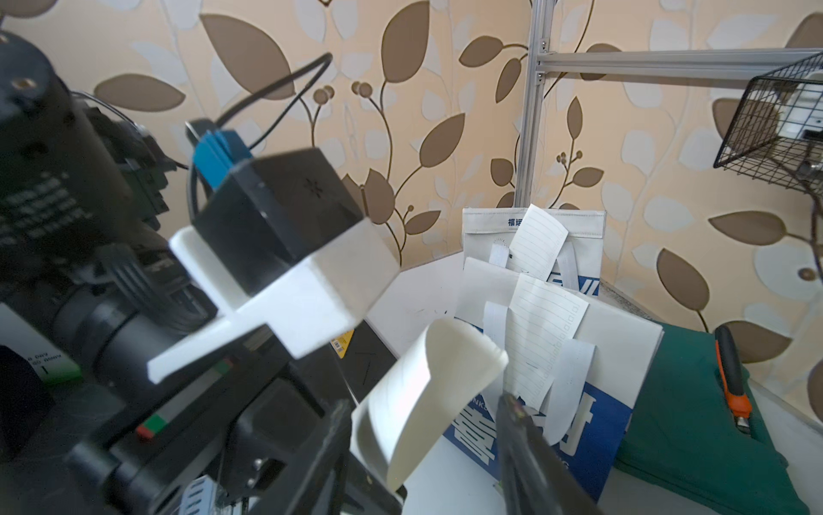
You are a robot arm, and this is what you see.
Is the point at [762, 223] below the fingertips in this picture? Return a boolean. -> False.
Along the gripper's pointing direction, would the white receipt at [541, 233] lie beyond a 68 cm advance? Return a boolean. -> false
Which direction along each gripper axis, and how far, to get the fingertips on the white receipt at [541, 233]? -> Go 16.7 cm right, 6.9 cm down and 30.7 cm forward.
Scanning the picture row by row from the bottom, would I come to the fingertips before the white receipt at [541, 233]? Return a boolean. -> True.
